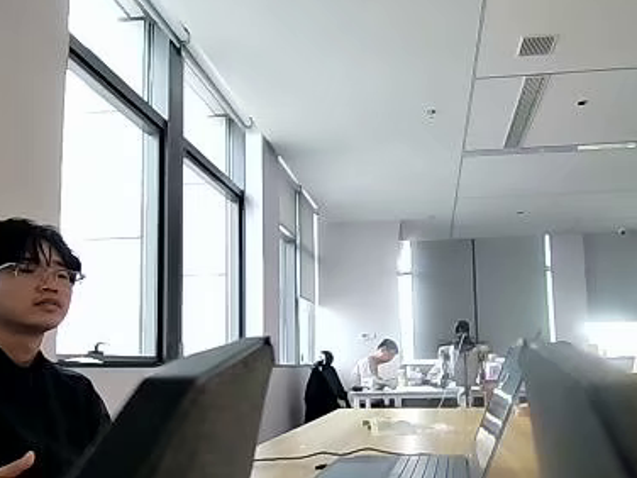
Can you estimate how far the point at (171, 419) is from the point at (587, 361) in centimetres?
Answer: 5.9 centimetres
How far is the point at (0, 7) from me, looking through this camera in centimetres?
Answer: 172.2 centimetres
Quick one: the point at (5, 297) or the point at (587, 361), which is farther out from the camera?
Answer: the point at (5, 297)
Is the point at (44, 300) farther from the camera than the point at (171, 419)? Answer yes or no.
Answer: yes
Tell me the distance from the viewpoint to the point at (185, 392). Answer in centimetres.
Answer: 6.7 centimetres
